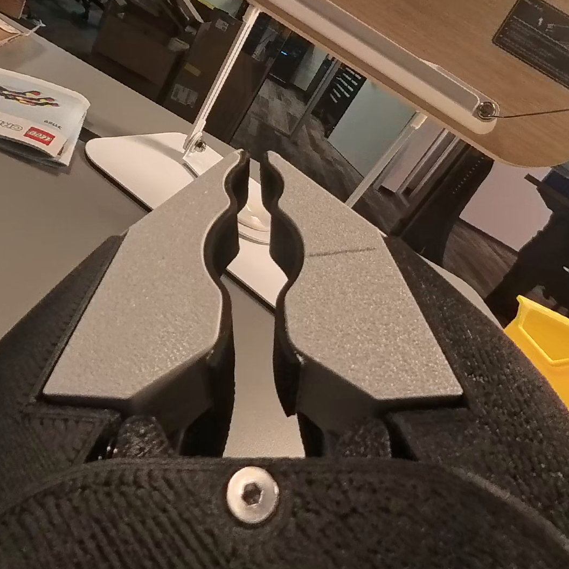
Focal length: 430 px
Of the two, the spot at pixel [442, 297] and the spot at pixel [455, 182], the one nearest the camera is the spot at pixel [442, 297].
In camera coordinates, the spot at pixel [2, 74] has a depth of 286 millimeters.
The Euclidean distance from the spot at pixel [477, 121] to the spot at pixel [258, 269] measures 170 millimeters.
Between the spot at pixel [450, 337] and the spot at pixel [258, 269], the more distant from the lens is the spot at pixel [258, 269].
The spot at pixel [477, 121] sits 265 millimeters from the camera.
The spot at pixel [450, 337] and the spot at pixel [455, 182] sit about 2811 millimeters from each other.
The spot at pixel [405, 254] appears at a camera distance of 94 millimeters.
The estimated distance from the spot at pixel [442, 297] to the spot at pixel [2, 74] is 351 millimeters.
